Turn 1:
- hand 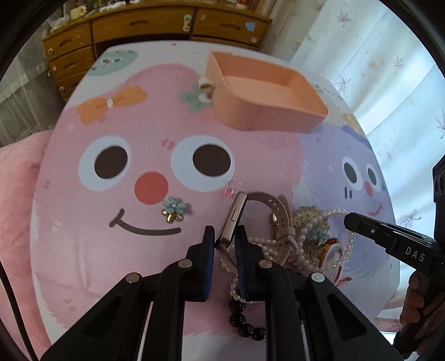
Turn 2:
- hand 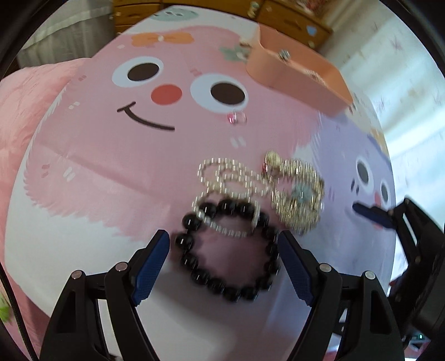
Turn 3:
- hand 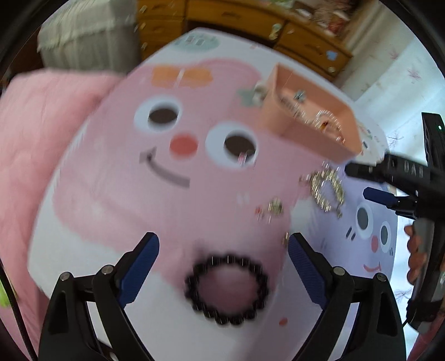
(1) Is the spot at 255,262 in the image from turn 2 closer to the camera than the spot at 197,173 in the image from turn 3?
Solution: yes
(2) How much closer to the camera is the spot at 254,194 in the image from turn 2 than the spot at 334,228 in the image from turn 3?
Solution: 5.0 centimetres
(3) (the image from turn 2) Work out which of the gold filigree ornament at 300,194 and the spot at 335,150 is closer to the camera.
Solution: the gold filigree ornament at 300,194
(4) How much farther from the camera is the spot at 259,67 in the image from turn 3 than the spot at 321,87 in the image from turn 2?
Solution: 11.0 centimetres
